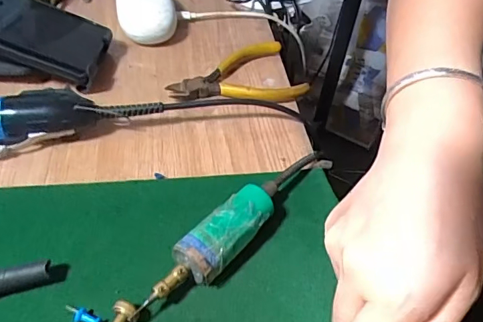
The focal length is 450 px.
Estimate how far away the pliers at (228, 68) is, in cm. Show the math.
Edge pixels: (166, 86), (309, 90)
True span across the view: about 13.0 cm
Span in pixels = sqrt((309 - 166)^2 + (90 - 86)^2) = 143 px
Depth = focal length * true span / span in pixels = 450 * 13.0 / 143 = 40.9 cm
